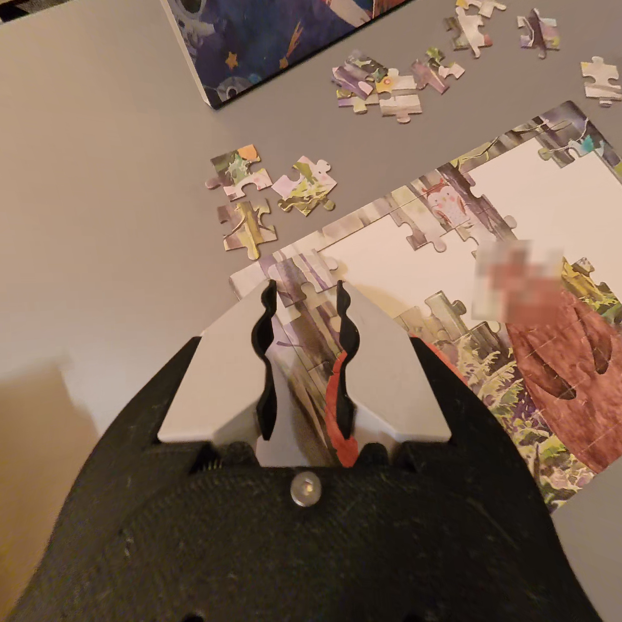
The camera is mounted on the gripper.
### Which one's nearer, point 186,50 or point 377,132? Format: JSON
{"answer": "point 186,50"}

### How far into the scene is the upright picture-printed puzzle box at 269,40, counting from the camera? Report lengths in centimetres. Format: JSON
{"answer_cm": 17.5}

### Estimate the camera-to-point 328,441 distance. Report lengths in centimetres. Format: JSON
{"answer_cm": 15.1}

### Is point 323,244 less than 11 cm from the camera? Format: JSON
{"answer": false}

